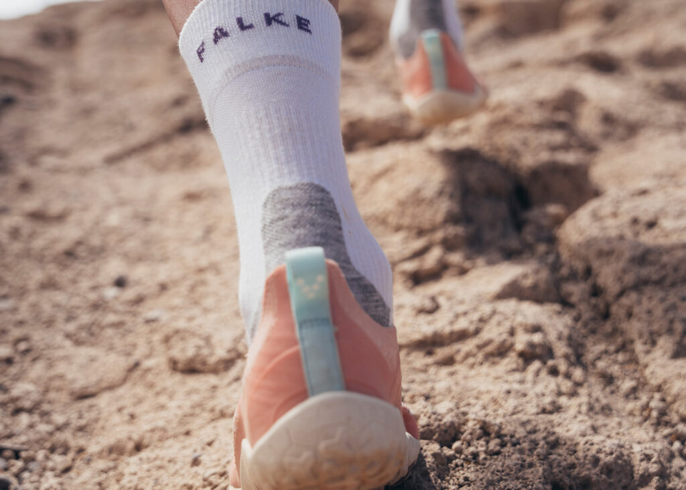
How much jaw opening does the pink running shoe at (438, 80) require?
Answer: About 8.4 cm across.
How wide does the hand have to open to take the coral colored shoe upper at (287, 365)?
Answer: About 8.7 cm across.
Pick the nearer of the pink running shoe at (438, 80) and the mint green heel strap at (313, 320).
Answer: It looks like the mint green heel strap is nearer.
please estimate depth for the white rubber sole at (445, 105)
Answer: Roughly 79.3 cm from the viewpoint.
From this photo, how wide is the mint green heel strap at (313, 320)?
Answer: 1.7 cm, roughly.
